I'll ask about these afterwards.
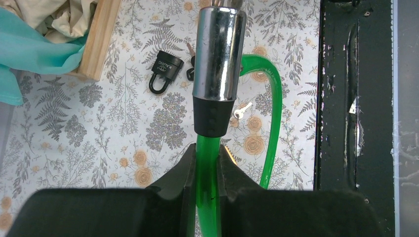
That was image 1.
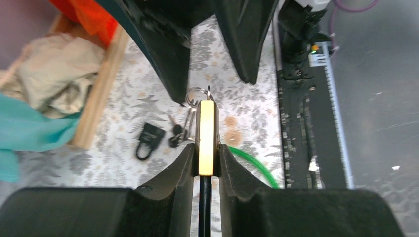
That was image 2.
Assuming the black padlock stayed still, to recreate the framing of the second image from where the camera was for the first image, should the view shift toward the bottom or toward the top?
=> toward the top
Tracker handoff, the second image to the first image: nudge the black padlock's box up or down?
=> up
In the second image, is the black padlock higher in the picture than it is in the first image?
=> no
